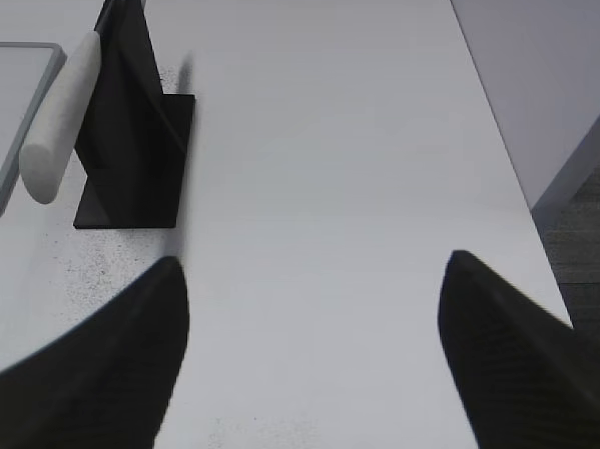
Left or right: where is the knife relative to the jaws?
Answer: left
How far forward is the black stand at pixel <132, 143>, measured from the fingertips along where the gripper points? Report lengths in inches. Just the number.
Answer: 10.5
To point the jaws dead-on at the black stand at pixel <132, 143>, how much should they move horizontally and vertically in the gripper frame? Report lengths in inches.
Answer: 5.4 left; 2.0 down
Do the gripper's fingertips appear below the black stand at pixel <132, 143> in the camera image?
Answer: yes
